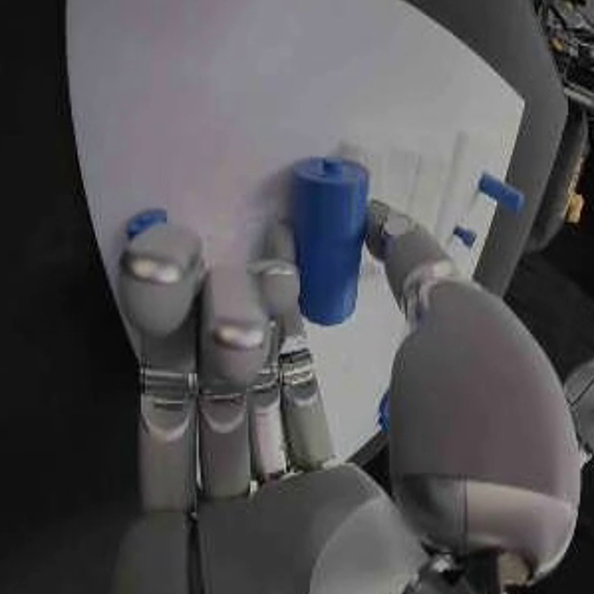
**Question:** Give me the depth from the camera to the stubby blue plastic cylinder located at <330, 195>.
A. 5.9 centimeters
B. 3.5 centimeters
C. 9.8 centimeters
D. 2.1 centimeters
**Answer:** C

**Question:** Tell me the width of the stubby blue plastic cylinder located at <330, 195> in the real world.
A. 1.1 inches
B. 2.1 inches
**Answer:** A

